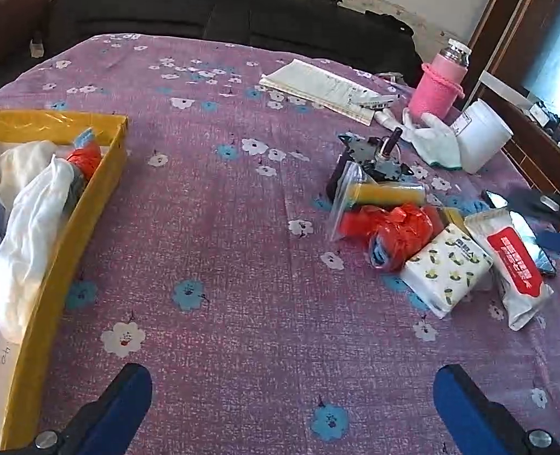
Question: Camera-to-pixel (508, 95) range?
Answer: approx. 109.6 centimetres

Question: How much extra depth does pixel (558, 90) have over pixel (189, 195)?
Answer: approx. 89.1 centimetres

Question: Does the gap between the lens and pixel (212, 11) exceed 52 centimetres? True or false?
Answer: true

Question: Need depth of pixel (261, 320) from the camera.
Answer: approx. 20.6 centimetres

Question: I'd like the distance from the camera to pixel (170, 431).
Answer: approx. 14.1 centimetres

Question: How far does pixel (122, 399) lie from the point of view of this shot?
Answer: approx. 8.0 centimetres

Question: Kindly provide the distance between pixel (508, 95) and pixel (212, 11).
Answer: approx. 130.6 centimetres

